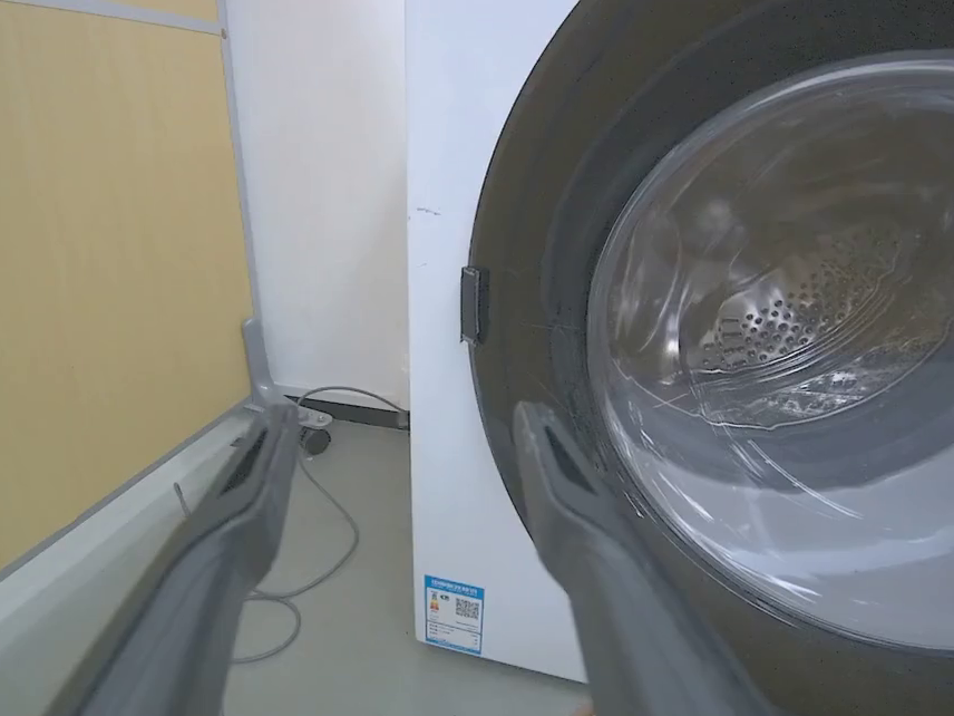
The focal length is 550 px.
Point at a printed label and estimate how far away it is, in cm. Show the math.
Position in the image: (449, 598)
Edges: (426, 614), (481, 617)
Size in pixels = √((481 − 426)² + (617 − 614)²) = 55 px
Physical size ≈ 6.7 cm
Distance = focal length × physical size / size in pixels = 550 × 6.7 / 55 = 67.0 cm
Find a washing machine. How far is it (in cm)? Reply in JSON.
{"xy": [771, 207], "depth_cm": 39.4}
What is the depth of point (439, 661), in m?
0.681
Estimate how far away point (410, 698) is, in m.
0.639
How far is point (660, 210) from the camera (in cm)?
40.2
